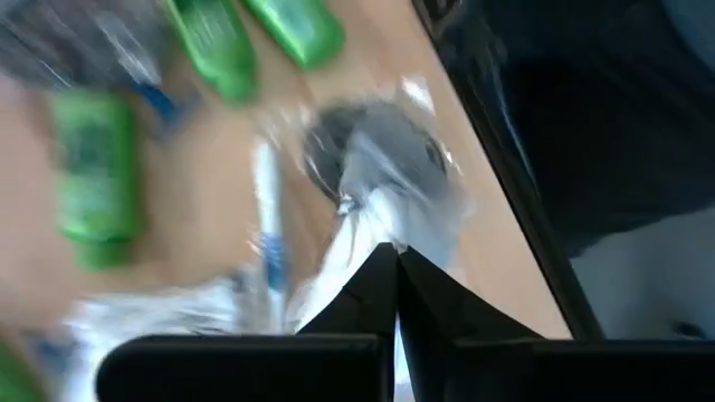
- Along its longest axis, how long is the green bottle at (97, 146)?
- around 9.5 cm
